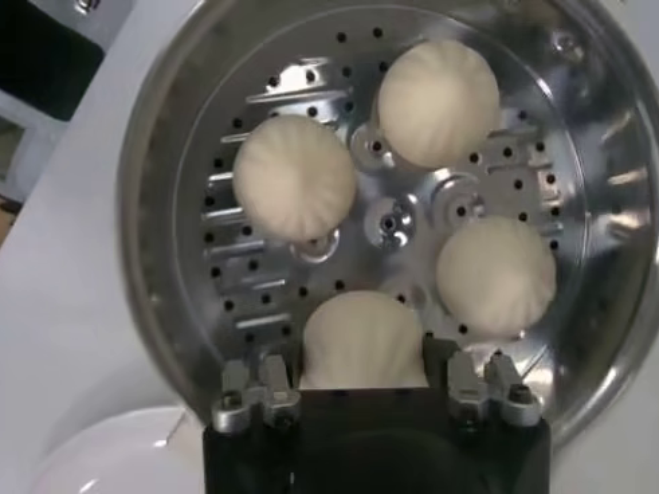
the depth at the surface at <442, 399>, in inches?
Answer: 6 inches
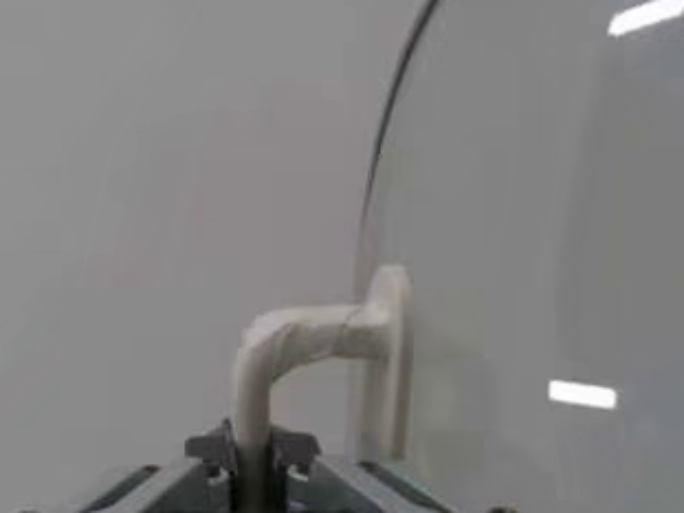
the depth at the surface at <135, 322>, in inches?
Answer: 20 inches
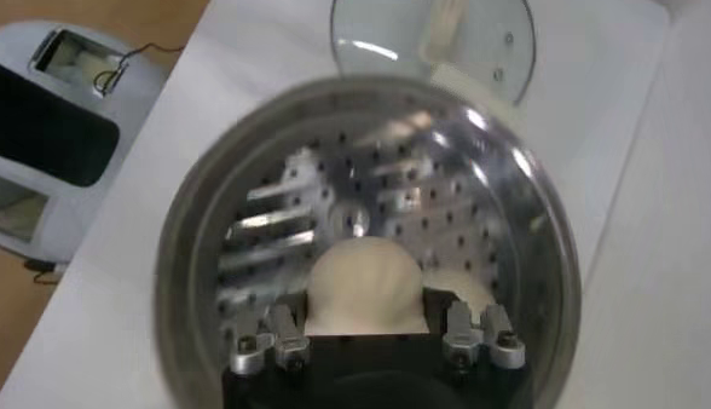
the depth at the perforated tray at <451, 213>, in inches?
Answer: 14 inches
